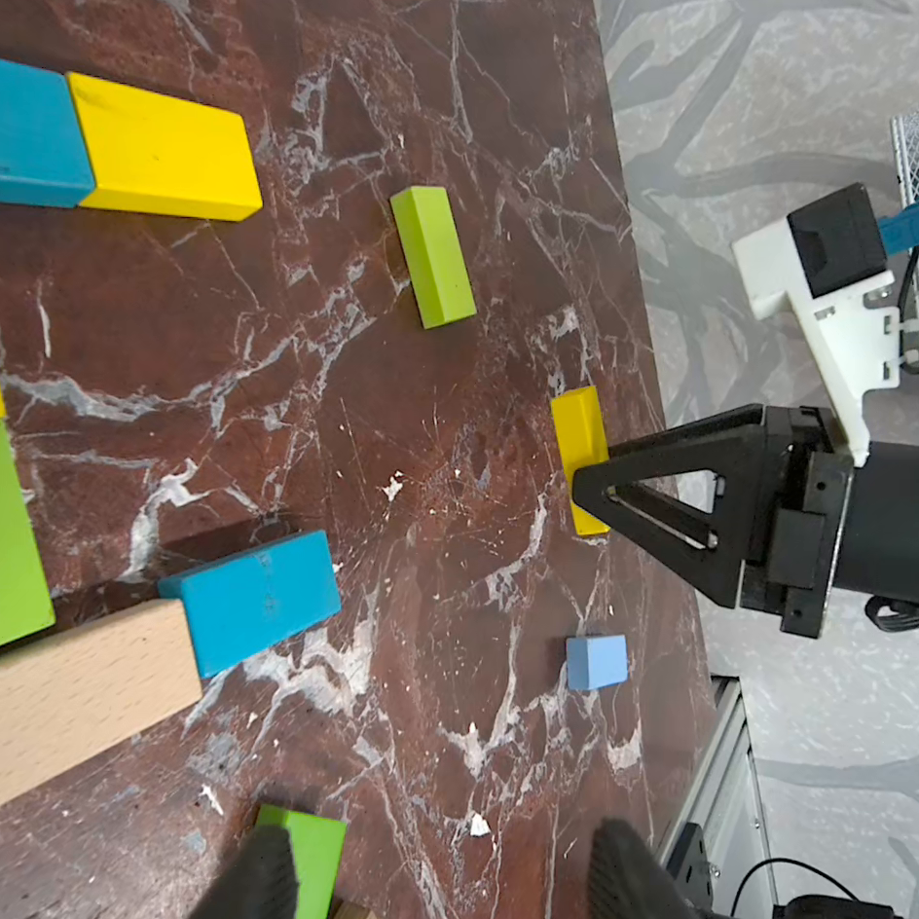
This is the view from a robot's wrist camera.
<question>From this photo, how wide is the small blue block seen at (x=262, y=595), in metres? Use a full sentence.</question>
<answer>The width of the small blue block seen at (x=262, y=595) is 0.031 metres.</answer>
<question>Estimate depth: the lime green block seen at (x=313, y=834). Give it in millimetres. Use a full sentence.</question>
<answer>The lime green block seen at (x=313, y=834) is at a depth of 220 millimetres.</answer>
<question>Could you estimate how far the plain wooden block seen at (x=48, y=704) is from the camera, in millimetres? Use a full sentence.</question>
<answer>The camera is separated from the plain wooden block seen at (x=48, y=704) by 160 millimetres.</answer>
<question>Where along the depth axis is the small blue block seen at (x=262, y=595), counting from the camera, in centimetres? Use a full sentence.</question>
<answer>Measured from the camera, the small blue block seen at (x=262, y=595) is 21.4 centimetres away.</answer>
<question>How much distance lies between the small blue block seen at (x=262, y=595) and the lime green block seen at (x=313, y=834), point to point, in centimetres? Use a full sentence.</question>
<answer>distance from the small blue block seen at (x=262, y=595) to the lime green block seen at (x=313, y=834) is roughly 7.8 centimetres</answer>
